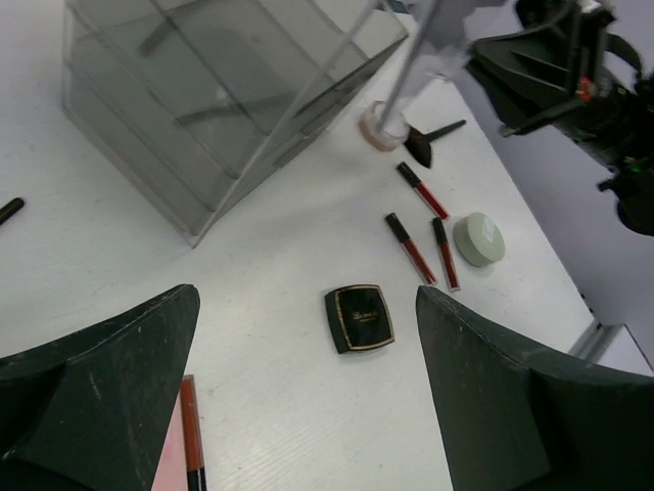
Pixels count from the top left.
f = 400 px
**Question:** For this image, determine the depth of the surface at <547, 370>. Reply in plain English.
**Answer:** The estimated depth of the surface at <547, 370> from the camera is 70 millimetres.

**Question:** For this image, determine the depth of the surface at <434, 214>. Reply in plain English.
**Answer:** The estimated depth of the surface at <434, 214> from the camera is 563 millimetres.

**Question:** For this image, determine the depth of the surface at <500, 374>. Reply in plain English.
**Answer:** The estimated depth of the surface at <500, 374> from the camera is 80 millimetres.

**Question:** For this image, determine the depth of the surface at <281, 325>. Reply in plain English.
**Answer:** The estimated depth of the surface at <281, 325> from the camera is 373 millimetres.

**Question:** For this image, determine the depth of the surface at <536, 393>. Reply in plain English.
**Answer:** The estimated depth of the surface at <536, 393> from the camera is 66 millimetres.

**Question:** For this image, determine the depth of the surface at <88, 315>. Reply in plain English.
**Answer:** The estimated depth of the surface at <88, 315> from the camera is 294 millimetres.

